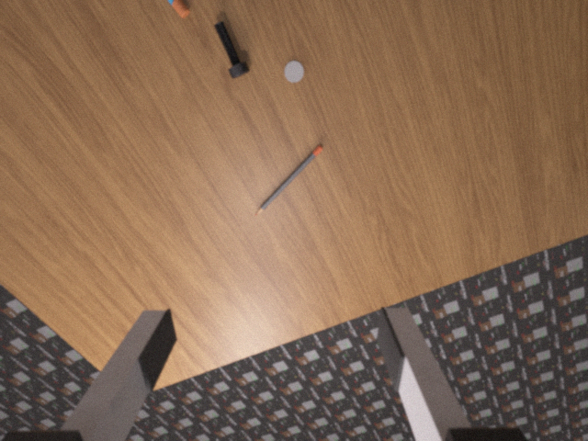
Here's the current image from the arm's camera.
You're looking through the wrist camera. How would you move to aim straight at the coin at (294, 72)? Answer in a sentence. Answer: Move 0.010 m to the right and 0.130 m up to align with the coin at (294, 72).
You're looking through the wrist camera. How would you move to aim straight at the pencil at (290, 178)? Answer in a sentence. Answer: Move 0.005 m to the right and 0.004 m up to align with the pencil at (290, 178).
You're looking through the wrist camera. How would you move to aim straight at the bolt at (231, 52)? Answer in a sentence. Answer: Move 0.059 m to the left and 0.148 m up to align with the bolt at (231, 52).
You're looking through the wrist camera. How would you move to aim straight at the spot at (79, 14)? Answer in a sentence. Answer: Move 0.220 m to the left and 0.185 m up to align with the spot at (79, 14).
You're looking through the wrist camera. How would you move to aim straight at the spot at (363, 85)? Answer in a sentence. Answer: Move 0.091 m to the right and 0.116 m up to align with the spot at (363, 85).
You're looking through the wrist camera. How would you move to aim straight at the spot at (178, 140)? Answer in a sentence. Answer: Move 0.137 m to the left and 0.053 m up to align with the spot at (178, 140).
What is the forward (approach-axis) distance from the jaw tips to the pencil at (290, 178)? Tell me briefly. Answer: Estimated 0.261 m.
